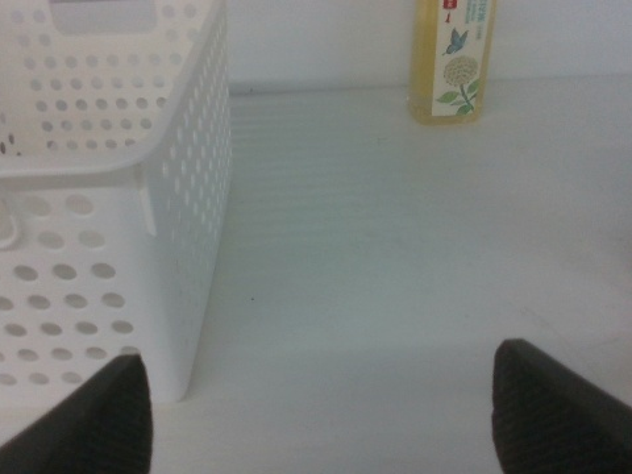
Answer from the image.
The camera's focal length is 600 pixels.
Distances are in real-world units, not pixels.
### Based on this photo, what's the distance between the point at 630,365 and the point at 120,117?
It's about 37.6 centimetres.

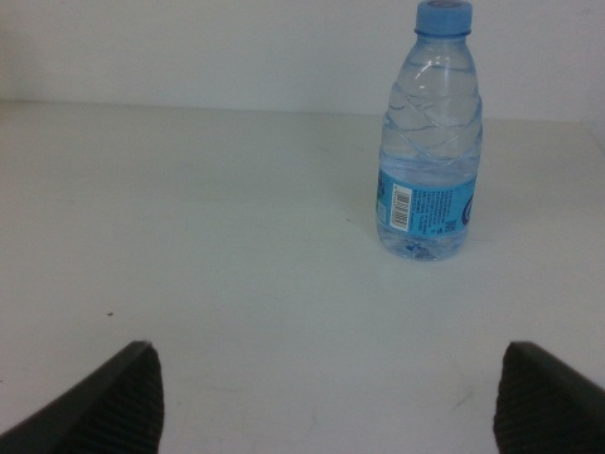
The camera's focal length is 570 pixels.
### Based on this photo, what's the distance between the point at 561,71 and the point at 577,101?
It's about 3.9 centimetres.

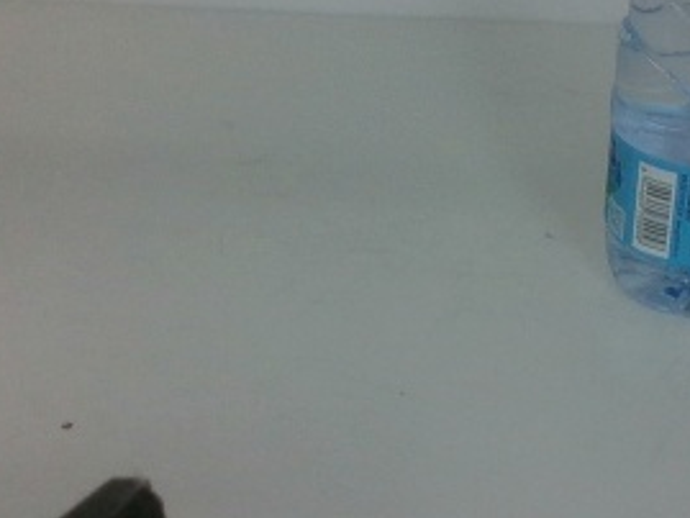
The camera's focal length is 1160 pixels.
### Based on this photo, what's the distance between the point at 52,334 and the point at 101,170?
It's about 11.6 centimetres.

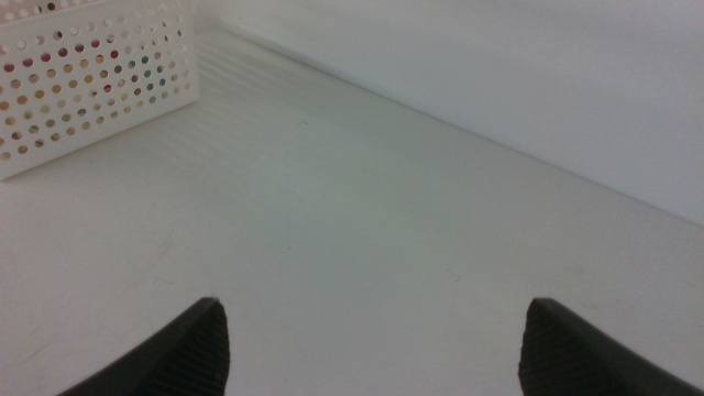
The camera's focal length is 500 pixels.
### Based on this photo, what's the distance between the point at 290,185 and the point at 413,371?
It's about 23.2 centimetres.

